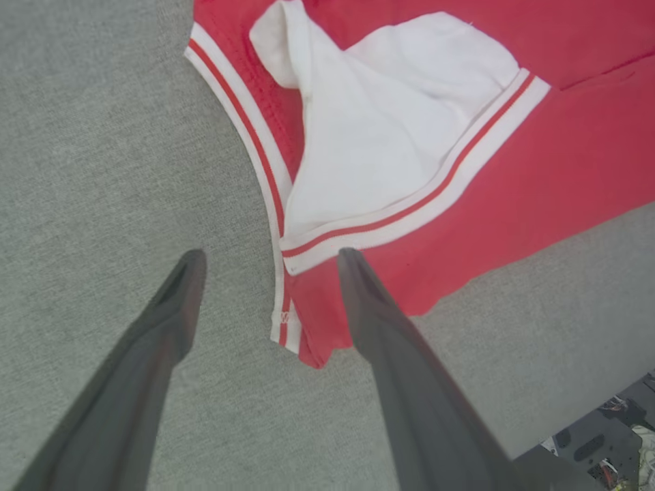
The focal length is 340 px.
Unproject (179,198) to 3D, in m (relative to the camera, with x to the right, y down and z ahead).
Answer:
(-0.074, -0.024, 0.160)

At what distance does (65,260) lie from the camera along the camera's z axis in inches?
5.83

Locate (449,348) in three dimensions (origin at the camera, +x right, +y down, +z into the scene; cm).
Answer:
(7.2, 6.1, 20.9)

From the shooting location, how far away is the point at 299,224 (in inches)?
6.28

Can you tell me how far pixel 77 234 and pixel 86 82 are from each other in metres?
0.077

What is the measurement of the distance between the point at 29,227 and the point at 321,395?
0.573ft

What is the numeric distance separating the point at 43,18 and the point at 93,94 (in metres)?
0.048

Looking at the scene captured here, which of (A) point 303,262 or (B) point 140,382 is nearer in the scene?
(B) point 140,382

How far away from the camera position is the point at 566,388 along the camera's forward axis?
244mm

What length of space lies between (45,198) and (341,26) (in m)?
0.173

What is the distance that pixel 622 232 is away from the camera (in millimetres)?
238

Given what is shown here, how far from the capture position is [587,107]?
208 millimetres

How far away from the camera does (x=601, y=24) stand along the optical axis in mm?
213

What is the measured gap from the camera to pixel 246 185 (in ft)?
0.550

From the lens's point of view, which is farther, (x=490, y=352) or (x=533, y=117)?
(x=490, y=352)

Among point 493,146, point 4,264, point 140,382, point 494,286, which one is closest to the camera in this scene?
point 140,382

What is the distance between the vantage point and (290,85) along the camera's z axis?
0.161 meters

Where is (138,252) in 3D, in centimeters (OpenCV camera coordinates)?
(-9.4, 0.4, 15.6)

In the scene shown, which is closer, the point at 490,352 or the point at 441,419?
the point at 441,419

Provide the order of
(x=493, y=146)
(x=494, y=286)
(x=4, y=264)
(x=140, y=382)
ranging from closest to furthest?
(x=140, y=382) < (x=4, y=264) < (x=493, y=146) < (x=494, y=286)

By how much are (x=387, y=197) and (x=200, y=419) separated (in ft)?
0.491

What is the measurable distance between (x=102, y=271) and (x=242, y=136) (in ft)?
0.322

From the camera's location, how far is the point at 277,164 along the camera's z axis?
0.168 m
